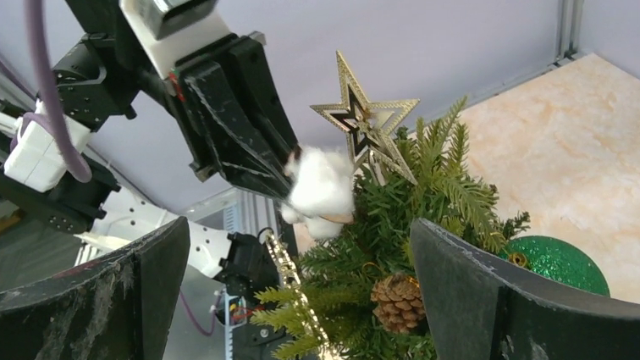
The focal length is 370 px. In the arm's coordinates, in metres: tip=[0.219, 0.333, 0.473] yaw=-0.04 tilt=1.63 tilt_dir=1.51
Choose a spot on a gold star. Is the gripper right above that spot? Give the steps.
Gold star: at (367, 119)
Going straight down, the gripper lands at: (384, 351)
Gap right in the image ≈ 0.031 m, after correcting for the viewing angle (in raw pixels, the point is left of the landing spot)
Gap up in the image ≈ 0.094 m
Image right, in the arm's axes = (cos(yaw), sin(yaw)) = (cos(-0.04), sin(-0.04)) = (0.999, -0.040)
Image up, in the arm's axes = (-sin(yaw), cos(yaw)) = (0.040, 0.999)
Move = gap right * image right + gap up * image up = 0.031 * (0.999, -0.040) + 0.094 * (0.040, 0.999) = (0.035, 0.093) m
Target = tip + move = (0.219, 0.333) + (0.035, 0.093) = (0.254, 0.426) m
Length of the move = sqrt(0.035^2 + 0.093^2) = 0.099 m
Lined up (within 0.02 m)? 0.099 >= 0.02, so no
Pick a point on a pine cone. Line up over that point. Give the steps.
Pine cone: at (400, 312)
Going straight down, the gripper lands at: (384, 351)
Gap right in the image ≈ 0.018 m
Gap up in the image ≈ 0.015 m
Image right, in the arm's axes = (cos(yaw), sin(yaw)) = (cos(-0.04), sin(-0.04)) = (0.999, -0.040)
Image up, in the arm's axes = (-sin(yaw), cos(yaw)) = (0.040, 0.999)
Move = gap right * image right + gap up * image up = 0.018 * (0.999, -0.040) + 0.015 * (0.040, 0.999) = (0.019, 0.014) m
Target = tip + move = (0.219, 0.333) + (0.019, 0.014) = (0.238, 0.347) m
Length of the move = sqrt(0.019^2 + 0.014^2) = 0.024 m
Lined up before the move (within 0.02 m)? 0.024 >= 0.02, so no
